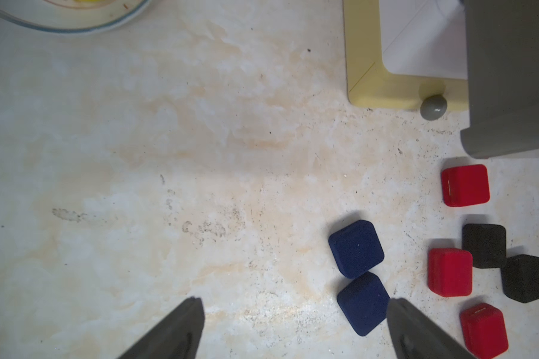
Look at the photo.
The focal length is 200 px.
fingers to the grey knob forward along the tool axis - 20 cm
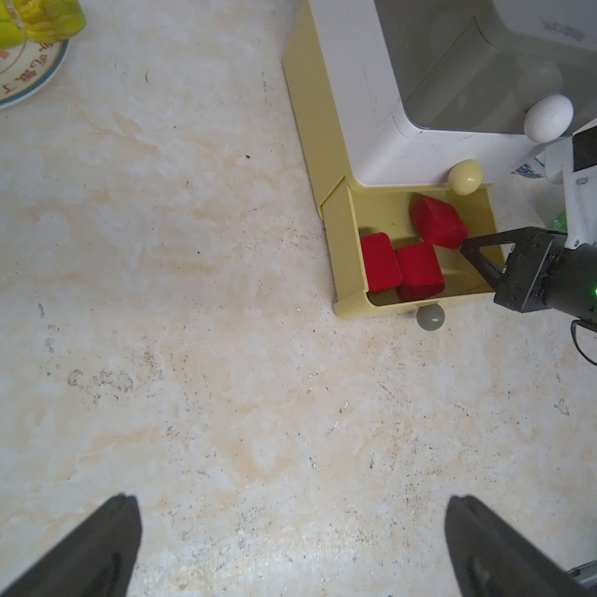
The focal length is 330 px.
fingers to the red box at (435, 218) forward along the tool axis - 31 cm
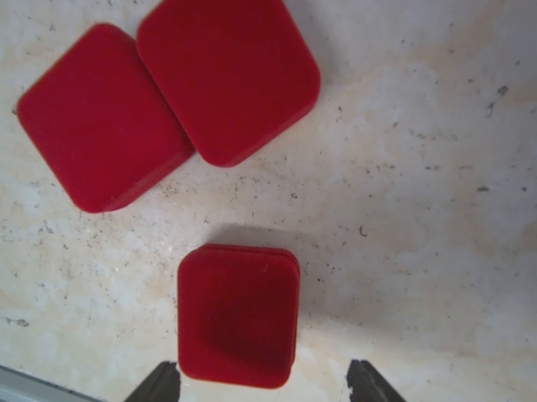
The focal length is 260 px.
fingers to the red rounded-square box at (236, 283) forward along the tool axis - 2 cm
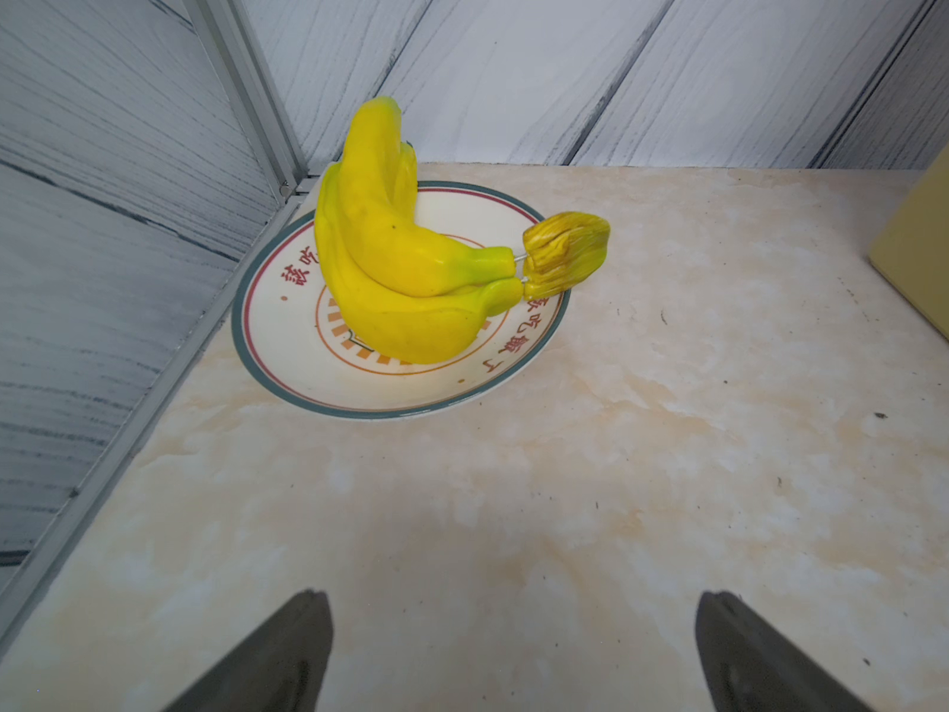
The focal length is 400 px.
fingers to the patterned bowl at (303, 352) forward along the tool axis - 14 cm
